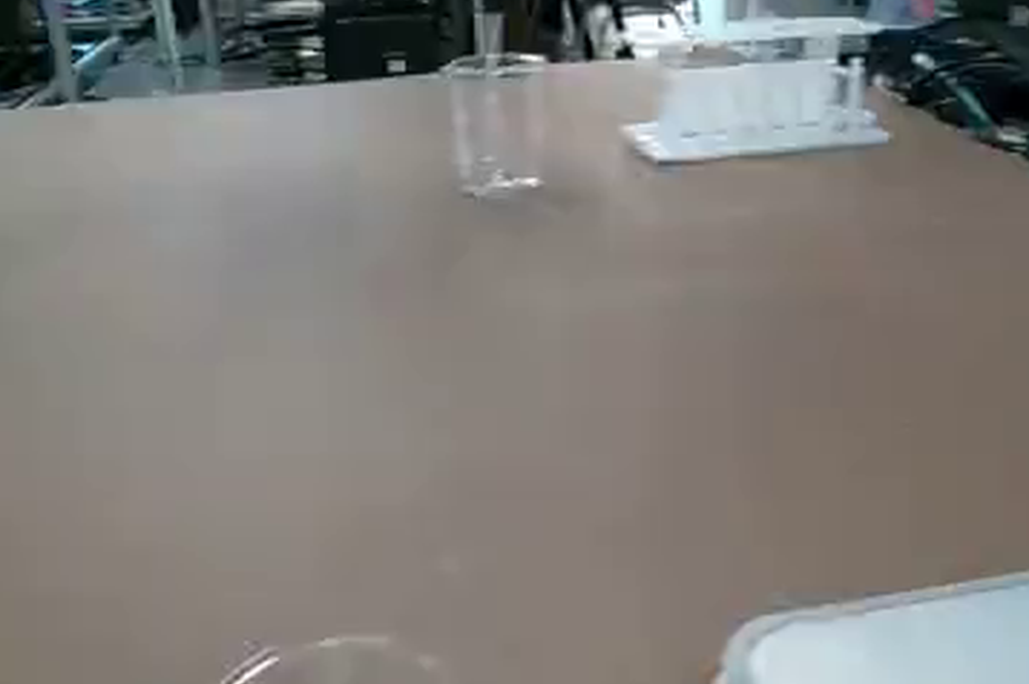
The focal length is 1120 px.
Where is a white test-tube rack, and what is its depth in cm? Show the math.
Location: (751, 107)
Opposite edges: (655, 117), (864, 100)
Span in pixels = sqrt((864 - 655)^2 + (117 - 100)^2) = 210 px
Actual span: about 18.8 cm
Distance = focal length * actual span / span in pixels = 1120 * 18.8 / 210 = 100.3 cm
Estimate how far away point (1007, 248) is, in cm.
72.6
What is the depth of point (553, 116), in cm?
112.4
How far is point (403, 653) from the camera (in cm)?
37.9
